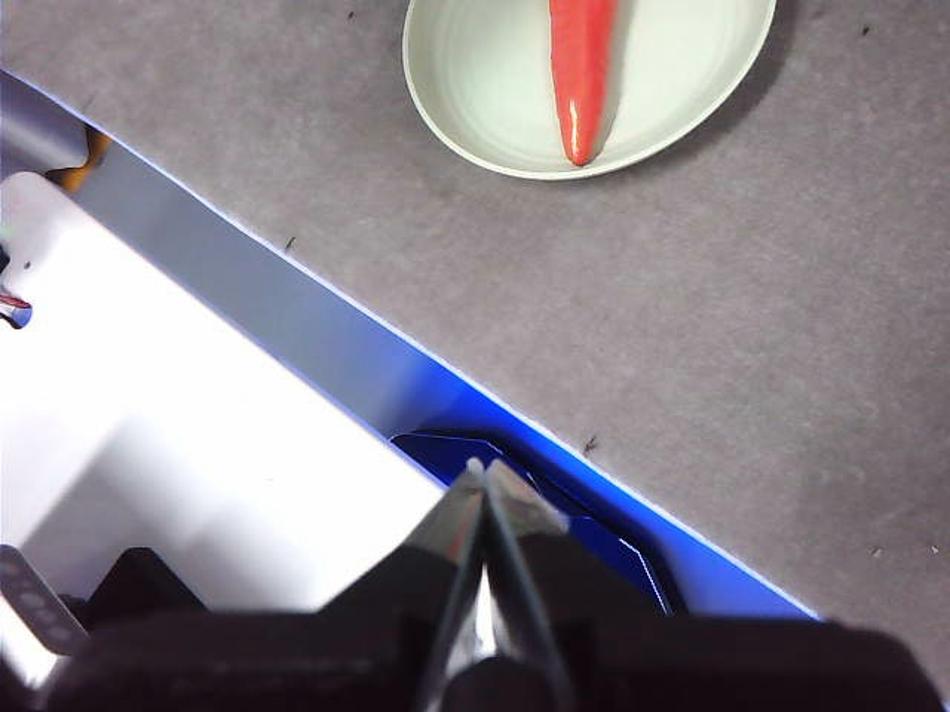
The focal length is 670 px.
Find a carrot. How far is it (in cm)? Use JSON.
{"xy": [582, 22], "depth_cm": 34.4}
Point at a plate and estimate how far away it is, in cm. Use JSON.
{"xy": [477, 55], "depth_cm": 40.0}
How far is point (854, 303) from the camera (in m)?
0.305
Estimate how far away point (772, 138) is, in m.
0.334
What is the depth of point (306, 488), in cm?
36.7
